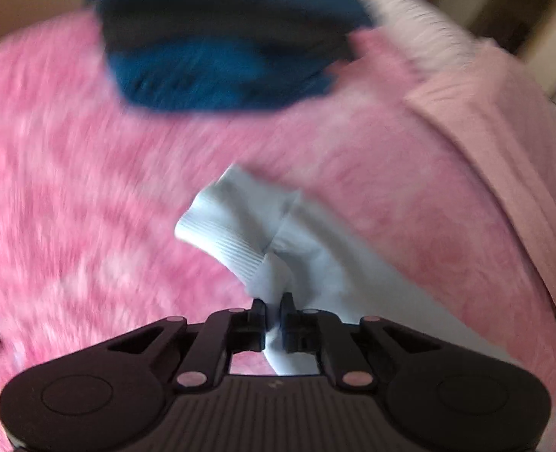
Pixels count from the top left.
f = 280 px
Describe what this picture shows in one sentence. A black gripper is at a pale blue-grey piece of clothing lying on a fluffy pink surface, with dark blue and pale pink fabric items nearby.
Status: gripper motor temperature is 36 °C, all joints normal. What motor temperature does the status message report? 36 °C
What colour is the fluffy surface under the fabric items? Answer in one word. Pink
How far from the camera would you say pixel (197, 101) is? 19.7 cm
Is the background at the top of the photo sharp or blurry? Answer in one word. Blurry
